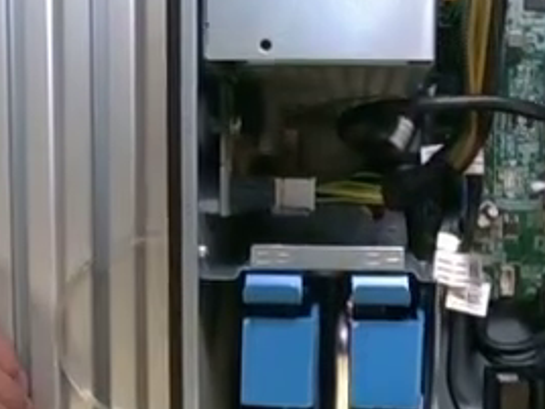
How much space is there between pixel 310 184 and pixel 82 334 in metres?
0.176

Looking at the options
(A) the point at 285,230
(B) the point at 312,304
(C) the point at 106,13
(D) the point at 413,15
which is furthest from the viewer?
(C) the point at 106,13

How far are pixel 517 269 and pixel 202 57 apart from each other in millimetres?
200

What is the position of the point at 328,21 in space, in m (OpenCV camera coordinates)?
(0.016, -0.049, 0.220)

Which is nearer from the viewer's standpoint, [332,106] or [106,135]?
[332,106]

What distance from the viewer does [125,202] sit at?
15.82 inches

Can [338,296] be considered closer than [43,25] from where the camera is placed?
Yes

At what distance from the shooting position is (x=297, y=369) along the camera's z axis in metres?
0.233

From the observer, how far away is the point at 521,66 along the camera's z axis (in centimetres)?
35.9

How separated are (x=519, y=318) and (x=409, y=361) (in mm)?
159

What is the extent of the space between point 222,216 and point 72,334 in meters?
0.190

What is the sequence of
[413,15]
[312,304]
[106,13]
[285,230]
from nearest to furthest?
1. [413,15]
2. [312,304]
3. [285,230]
4. [106,13]

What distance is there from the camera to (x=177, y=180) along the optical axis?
0.221 metres

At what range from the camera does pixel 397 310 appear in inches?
9.20

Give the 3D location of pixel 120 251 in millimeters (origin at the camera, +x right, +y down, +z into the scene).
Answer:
(-74, 24, 402)

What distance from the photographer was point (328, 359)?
0.801 ft

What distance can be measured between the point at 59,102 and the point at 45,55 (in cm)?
2.4

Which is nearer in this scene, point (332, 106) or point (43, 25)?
point (332, 106)

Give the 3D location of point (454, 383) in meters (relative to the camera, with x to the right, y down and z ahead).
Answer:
(0.088, 0.086, 0.376)

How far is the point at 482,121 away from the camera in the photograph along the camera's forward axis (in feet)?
0.941

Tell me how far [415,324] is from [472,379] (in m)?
0.161

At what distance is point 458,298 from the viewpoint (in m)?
0.306

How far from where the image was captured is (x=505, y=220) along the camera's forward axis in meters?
0.360
